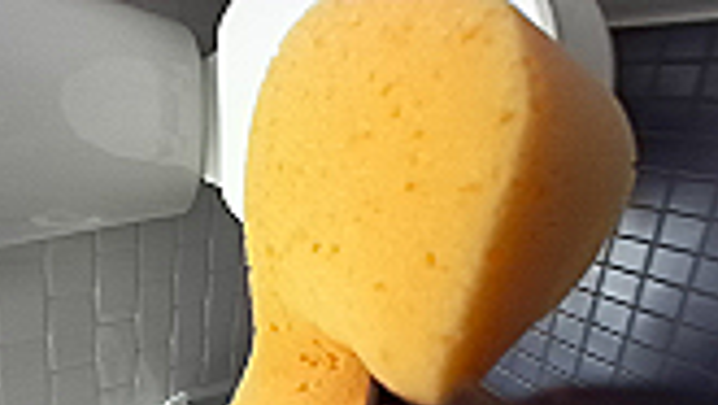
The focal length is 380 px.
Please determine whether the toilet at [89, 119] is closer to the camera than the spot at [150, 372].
yep
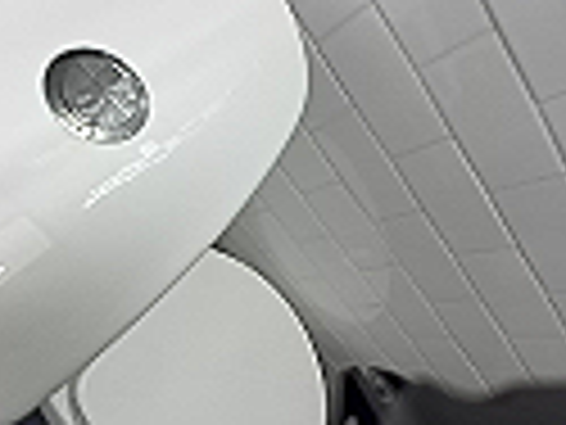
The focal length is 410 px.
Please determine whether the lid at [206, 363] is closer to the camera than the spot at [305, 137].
nope
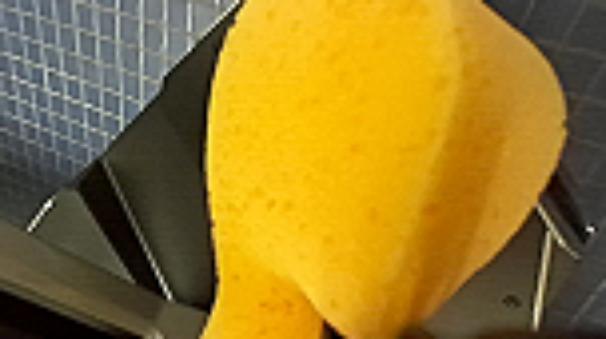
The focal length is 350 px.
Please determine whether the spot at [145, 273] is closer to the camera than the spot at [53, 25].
yep
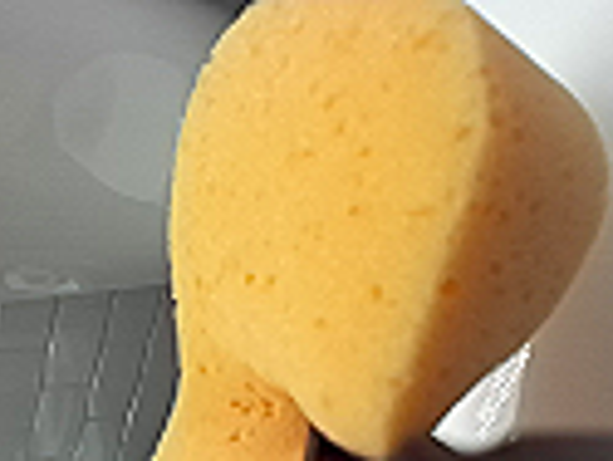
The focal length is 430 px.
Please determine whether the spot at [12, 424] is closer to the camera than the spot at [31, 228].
nope
